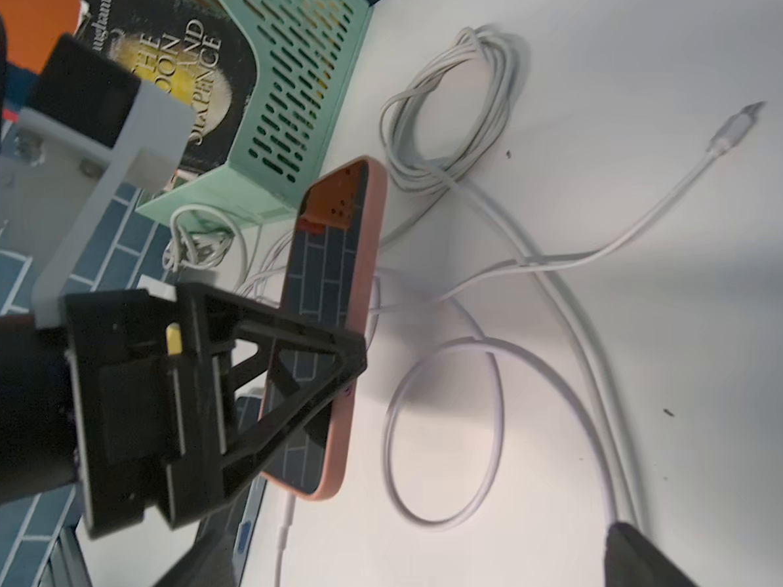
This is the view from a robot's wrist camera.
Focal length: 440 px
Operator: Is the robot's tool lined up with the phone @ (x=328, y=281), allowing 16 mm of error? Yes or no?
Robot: no
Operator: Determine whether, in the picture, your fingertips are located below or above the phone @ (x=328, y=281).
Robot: below
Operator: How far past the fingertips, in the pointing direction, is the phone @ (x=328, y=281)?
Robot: roughly 135 mm
